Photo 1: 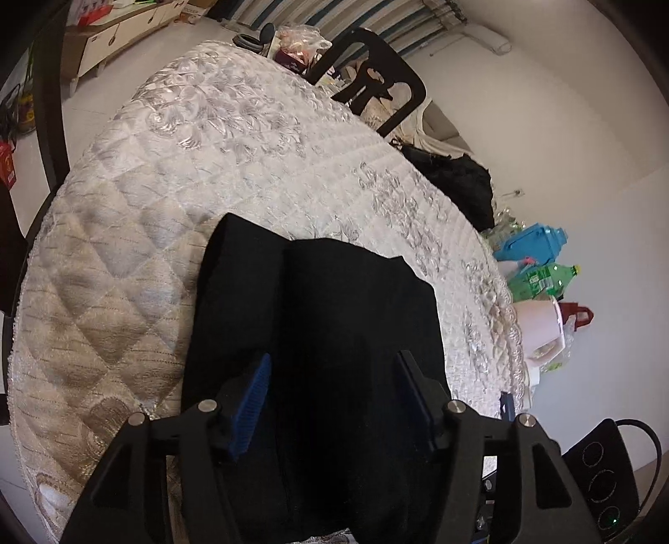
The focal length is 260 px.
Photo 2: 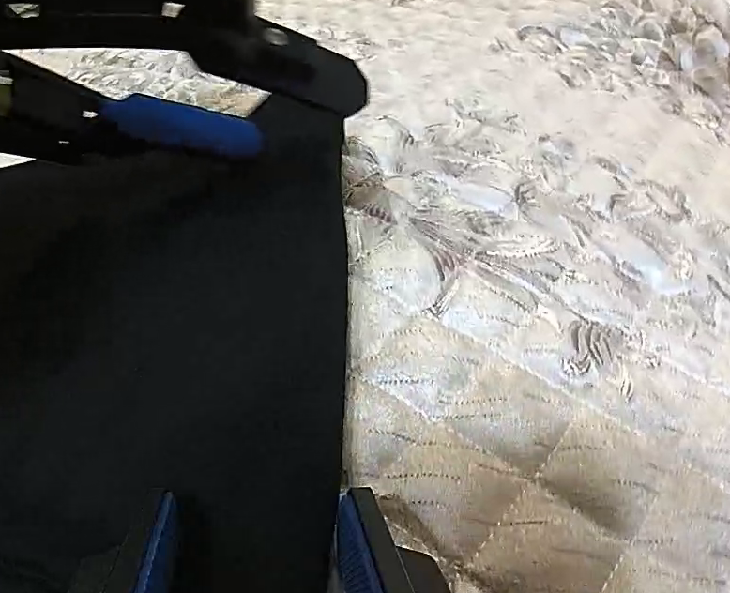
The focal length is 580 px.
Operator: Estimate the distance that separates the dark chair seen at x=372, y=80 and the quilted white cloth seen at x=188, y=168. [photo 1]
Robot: 0.794 m
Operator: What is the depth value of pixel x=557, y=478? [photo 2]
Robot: 0.131 m
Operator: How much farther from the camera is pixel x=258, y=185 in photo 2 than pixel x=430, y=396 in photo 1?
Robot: 0.123 m
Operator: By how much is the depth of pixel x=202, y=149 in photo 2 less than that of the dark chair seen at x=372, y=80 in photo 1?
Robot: 0.430 m
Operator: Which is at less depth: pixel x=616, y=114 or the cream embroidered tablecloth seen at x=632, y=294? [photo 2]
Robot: the cream embroidered tablecloth seen at x=632, y=294
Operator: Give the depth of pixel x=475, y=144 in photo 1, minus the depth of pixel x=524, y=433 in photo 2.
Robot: 1.849 m
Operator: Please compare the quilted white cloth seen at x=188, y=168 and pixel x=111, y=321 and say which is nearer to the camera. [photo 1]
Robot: pixel x=111, y=321
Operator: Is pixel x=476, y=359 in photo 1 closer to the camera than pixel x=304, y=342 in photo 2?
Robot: no
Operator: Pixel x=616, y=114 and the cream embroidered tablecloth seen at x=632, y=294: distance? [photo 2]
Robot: 0.137 m
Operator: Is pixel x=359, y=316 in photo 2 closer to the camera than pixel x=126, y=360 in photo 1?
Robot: no
